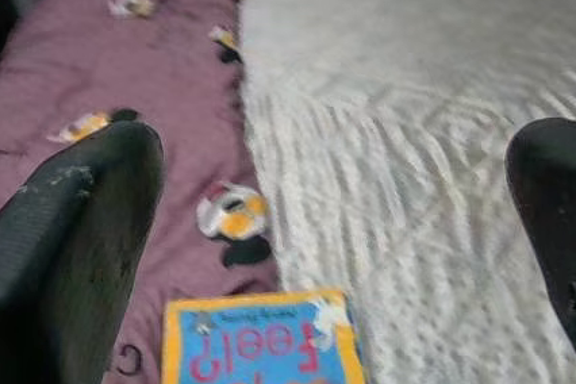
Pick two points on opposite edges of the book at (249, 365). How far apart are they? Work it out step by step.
Real size ≈ 16.0 cm
Edge pixels: (162, 365), (363, 365)
Apparent size = 363 - 162 = 201 px
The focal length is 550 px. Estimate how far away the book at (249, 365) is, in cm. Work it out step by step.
Depth = focal length * real size / apparent size = 550 * 16.0 / 201 = 43.8 cm
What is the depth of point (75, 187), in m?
0.070
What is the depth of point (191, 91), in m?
0.856
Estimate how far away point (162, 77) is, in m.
0.907
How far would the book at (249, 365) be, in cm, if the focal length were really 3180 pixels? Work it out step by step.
Depth = focal length * real size / apparent size = 3180 * 16.0 / 201 = 253.1 cm
